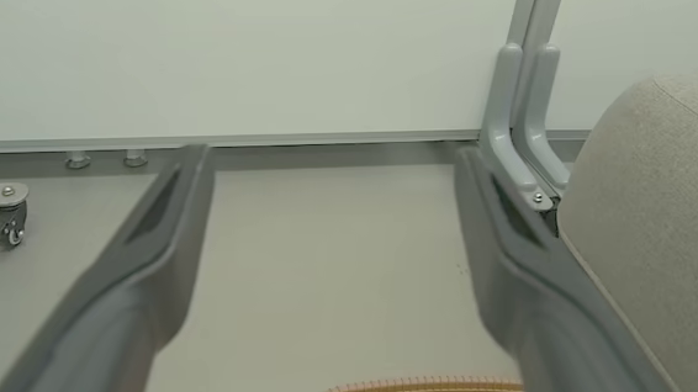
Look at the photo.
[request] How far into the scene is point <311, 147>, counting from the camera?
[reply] I'd estimate 107.1 cm.
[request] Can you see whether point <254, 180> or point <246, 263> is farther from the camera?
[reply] Point <254, 180> is the farther one.
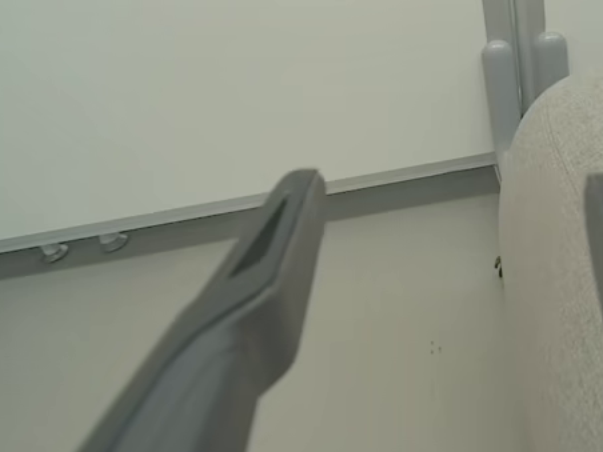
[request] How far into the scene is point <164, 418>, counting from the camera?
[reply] I'd estimate 7.4 cm.
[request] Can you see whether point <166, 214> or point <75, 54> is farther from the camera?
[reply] Point <166, 214> is the farther one.
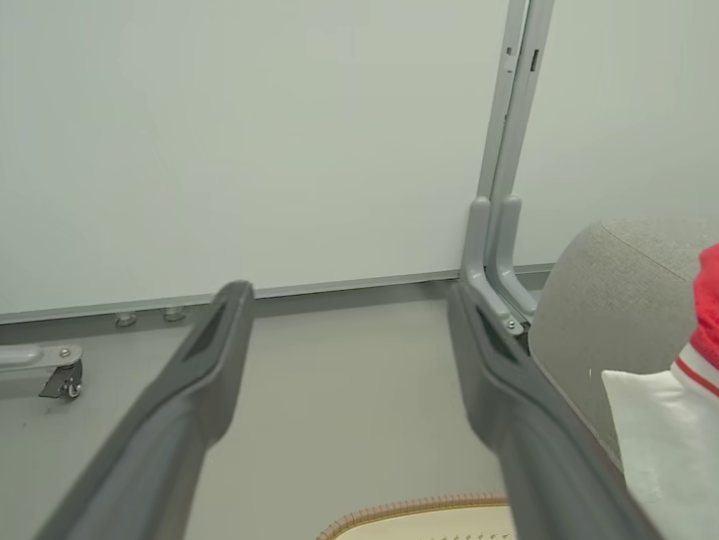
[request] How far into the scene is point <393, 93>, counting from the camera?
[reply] I'd estimate 79.1 cm.
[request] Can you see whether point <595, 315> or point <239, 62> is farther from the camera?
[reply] Point <239, 62> is the farther one.
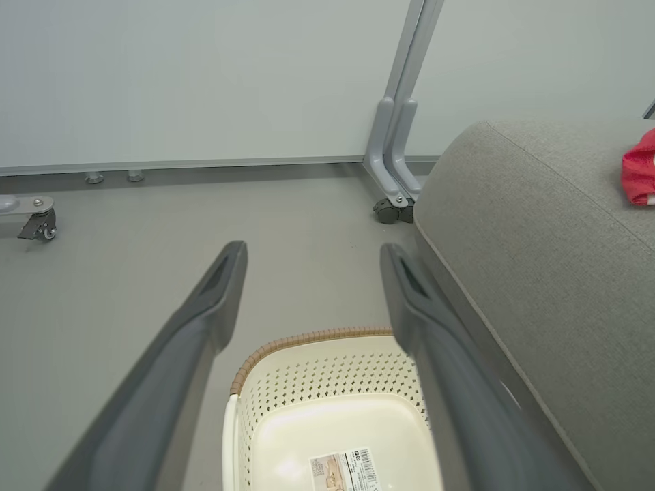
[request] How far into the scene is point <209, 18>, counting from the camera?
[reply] I'd estimate 55.9 cm.
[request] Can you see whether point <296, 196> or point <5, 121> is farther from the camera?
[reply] Point <296, 196> is the farther one.
